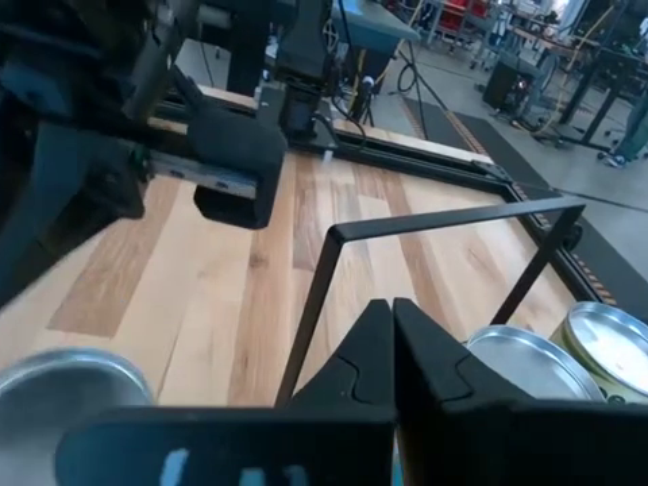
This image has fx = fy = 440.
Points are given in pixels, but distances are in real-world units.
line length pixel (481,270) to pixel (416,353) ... 48.6 cm
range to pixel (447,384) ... 6.3 cm
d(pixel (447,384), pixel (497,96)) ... 521.6 cm
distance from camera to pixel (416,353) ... 7.4 cm
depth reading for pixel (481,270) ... 52.7 cm
